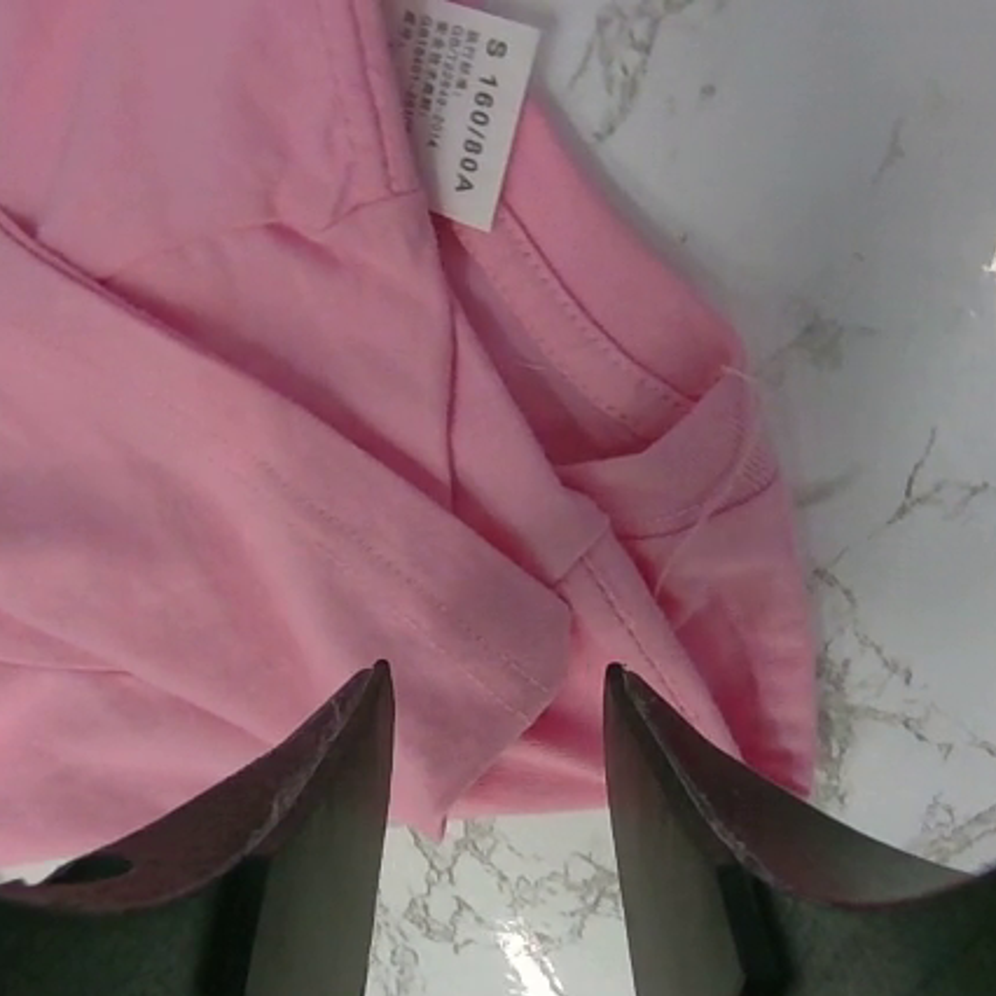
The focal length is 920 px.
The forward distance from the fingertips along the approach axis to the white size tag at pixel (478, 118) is 6.7 cm.
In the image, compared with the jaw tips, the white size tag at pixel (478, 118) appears higher.
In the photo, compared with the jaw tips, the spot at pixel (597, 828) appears lower.
